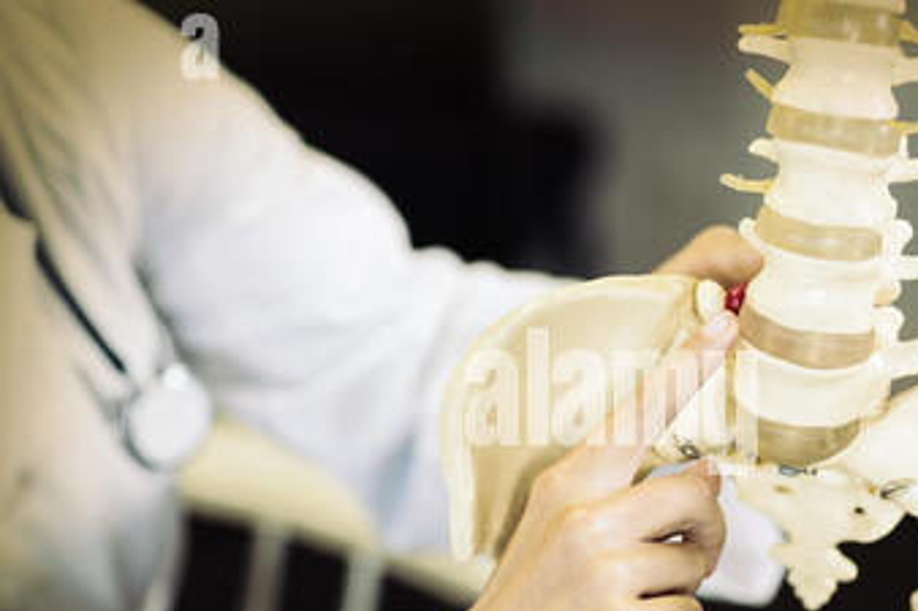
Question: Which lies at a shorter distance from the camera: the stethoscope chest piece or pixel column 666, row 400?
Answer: Pixel column 666, row 400

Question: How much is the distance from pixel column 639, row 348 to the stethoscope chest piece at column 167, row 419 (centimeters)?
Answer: About 24.7 cm

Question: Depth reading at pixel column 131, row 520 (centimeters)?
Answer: About 77.2 cm

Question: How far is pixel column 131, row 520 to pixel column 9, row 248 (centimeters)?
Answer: About 13.5 cm

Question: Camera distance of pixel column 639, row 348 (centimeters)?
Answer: About 59.6 cm

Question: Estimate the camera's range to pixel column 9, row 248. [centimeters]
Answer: About 70.1 cm

